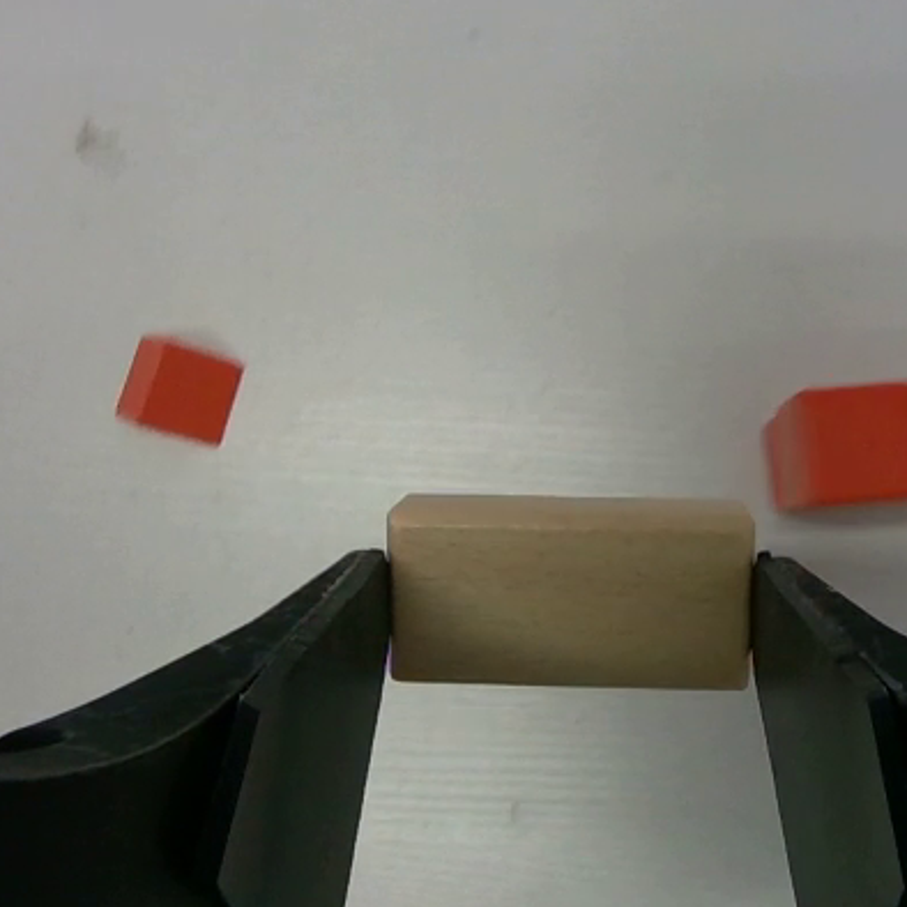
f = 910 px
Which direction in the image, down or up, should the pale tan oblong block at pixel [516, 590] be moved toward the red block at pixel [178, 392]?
up
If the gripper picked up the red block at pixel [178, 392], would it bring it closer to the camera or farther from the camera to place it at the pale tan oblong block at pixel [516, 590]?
closer
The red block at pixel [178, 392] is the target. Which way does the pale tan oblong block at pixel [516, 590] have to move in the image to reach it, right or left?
left
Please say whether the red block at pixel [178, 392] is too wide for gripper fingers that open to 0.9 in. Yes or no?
Yes.
